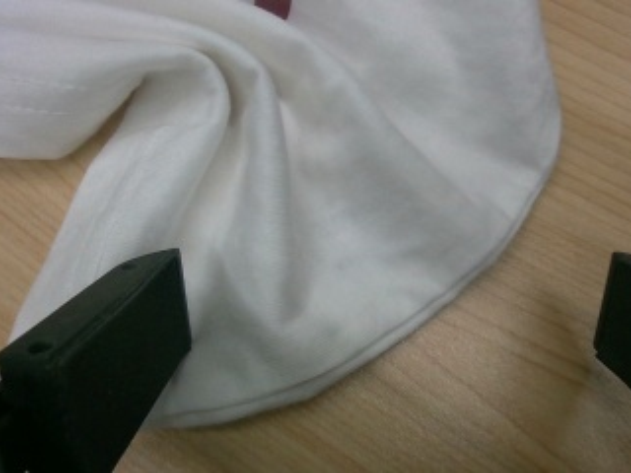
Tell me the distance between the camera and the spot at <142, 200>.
approx. 9.5 cm
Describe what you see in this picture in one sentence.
A rumpled white cloth with a stitched, curved hem lies on a light wood-grain surface, with dark gripper fingers visible at the left and right edges.
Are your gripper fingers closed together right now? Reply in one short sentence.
No, they are wide apart.
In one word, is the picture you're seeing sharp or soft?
Soft
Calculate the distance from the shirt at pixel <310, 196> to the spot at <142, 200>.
approx. 3.6 cm
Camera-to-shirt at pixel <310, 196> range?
approx. 10.0 cm
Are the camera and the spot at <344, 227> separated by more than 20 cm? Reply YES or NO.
NO
